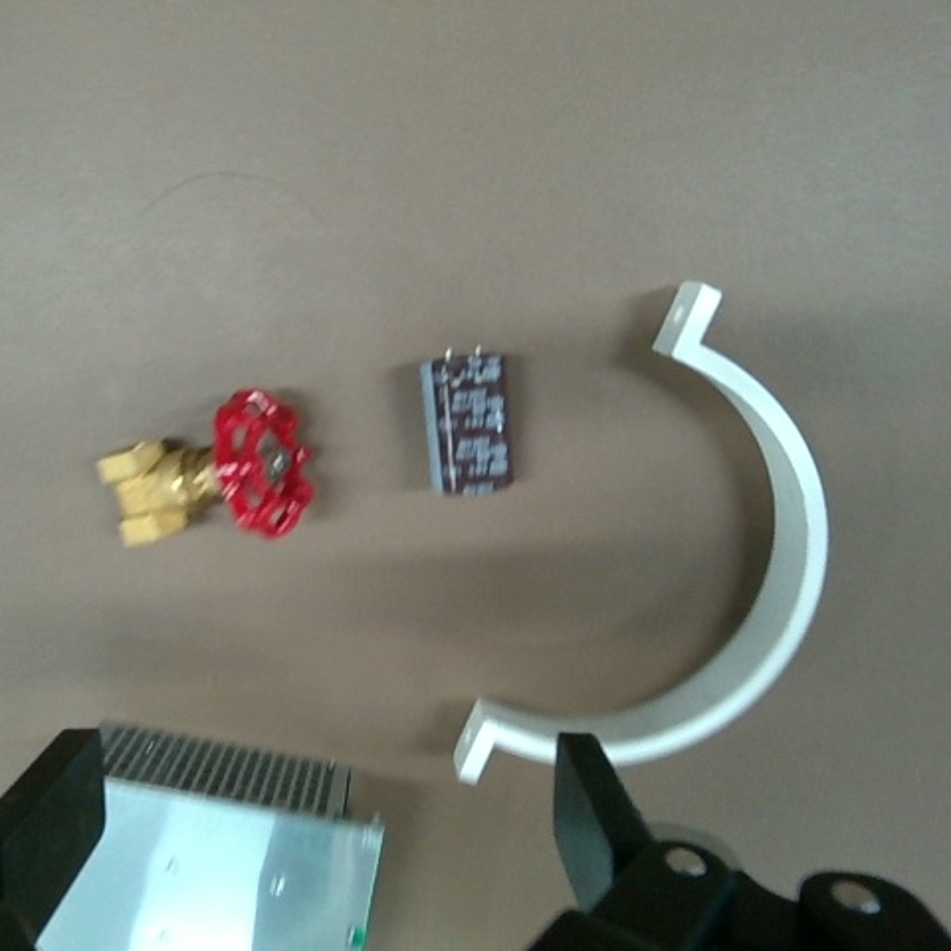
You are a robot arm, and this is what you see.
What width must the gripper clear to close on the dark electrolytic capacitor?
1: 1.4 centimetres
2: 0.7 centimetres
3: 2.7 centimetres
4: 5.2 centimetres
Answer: 3
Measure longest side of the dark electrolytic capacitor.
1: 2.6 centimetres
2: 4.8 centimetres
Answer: 2
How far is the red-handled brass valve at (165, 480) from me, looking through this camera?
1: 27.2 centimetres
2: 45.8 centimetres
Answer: 1
